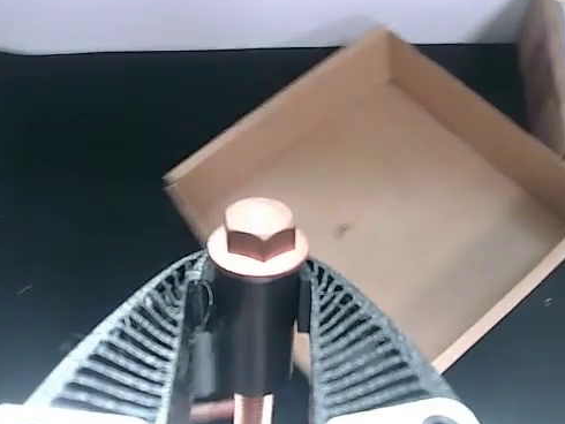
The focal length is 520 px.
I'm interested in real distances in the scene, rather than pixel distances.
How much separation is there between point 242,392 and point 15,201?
256mm

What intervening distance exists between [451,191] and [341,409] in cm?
22.5

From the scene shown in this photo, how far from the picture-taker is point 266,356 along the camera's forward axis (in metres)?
0.128

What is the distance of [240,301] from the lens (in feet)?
0.386

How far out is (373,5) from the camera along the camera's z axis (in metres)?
0.327

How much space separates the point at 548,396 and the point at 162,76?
0.294 meters

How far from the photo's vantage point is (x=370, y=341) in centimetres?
9.9

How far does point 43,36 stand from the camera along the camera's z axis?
36.0cm

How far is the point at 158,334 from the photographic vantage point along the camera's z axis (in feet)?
0.322

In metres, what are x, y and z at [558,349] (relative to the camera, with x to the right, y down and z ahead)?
(0.131, 0.065, 0.258)

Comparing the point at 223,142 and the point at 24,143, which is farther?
the point at 24,143

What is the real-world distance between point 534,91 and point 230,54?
0.195 meters

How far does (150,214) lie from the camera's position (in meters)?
0.313

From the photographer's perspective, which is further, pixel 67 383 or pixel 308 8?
pixel 308 8

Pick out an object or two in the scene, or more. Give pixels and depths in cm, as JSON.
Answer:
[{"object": "black sleeve", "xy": [255, 328], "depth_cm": 12.2}]

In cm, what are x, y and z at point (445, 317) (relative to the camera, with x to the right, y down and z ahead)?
(8.0, 5.1, 26.4)

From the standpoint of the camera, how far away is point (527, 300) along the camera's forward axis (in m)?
0.268

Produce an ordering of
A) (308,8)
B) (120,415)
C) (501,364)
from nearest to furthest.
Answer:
1. (120,415)
2. (501,364)
3. (308,8)
